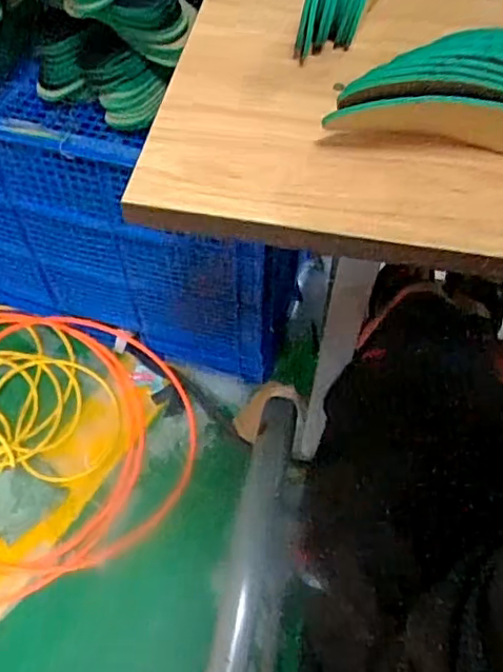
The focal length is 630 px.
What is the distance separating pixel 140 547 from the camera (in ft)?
3.521

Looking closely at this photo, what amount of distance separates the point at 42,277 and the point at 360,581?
0.844 m

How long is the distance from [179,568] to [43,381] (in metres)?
0.451

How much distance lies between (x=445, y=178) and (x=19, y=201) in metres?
0.724

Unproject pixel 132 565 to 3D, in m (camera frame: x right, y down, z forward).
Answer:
(-0.200, 0.379, 1.067)

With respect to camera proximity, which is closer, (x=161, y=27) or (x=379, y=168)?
(x=379, y=168)

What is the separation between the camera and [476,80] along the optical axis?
0.426 metres

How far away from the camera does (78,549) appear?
1.081 meters

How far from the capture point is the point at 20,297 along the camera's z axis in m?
1.256

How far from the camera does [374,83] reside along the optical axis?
0.439 meters

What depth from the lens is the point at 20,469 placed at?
115.9cm

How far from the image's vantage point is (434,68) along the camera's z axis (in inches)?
17.05

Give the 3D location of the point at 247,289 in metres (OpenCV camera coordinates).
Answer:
(-0.007, -0.083, 1.103)

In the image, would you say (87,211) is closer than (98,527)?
Yes

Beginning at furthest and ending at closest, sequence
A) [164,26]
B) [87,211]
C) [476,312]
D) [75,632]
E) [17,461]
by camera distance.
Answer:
1. [17,461]
2. [75,632]
3. [87,211]
4. [164,26]
5. [476,312]

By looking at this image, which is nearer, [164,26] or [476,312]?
[476,312]

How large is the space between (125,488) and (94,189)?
0.536 meters

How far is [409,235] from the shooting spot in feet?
1.518

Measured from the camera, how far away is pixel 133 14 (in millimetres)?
690

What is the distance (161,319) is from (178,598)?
48.0 centimetres

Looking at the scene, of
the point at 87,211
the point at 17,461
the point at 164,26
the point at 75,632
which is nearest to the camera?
the point at 164,26

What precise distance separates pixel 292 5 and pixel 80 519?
2.910 ft

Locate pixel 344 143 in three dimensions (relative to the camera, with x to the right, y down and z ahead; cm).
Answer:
(7.5, -15.5, 50.5)
